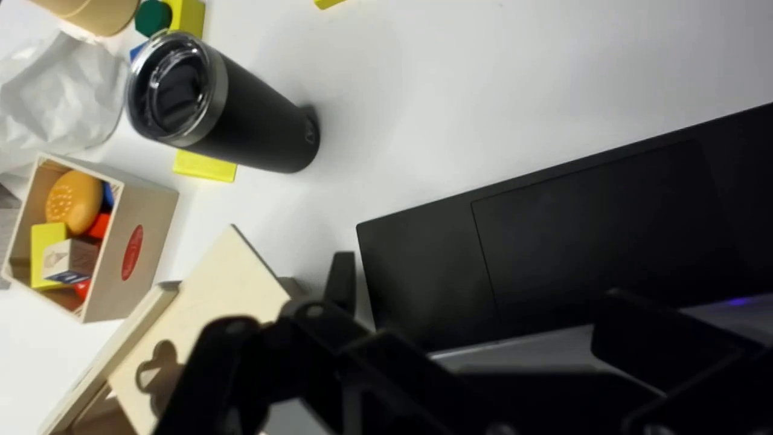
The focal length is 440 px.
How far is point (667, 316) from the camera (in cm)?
12.0
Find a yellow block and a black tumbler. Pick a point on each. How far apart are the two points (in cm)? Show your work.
Yellow block: pixel (194, 165), depth ≈ 42.5 cm
Black tumbler: pixel (202, 107), depth ≈ 26.8 cm
Gap across the image ≈ 7.5 cm
Depth gap = 42.5 − 26.8 = 15.7 cm
Straight-line distance = √(gap across the image² + depth gap²) = √(7.5² + 15.7²) = 17.4 cm
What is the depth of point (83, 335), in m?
0.477
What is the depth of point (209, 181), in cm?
43.6
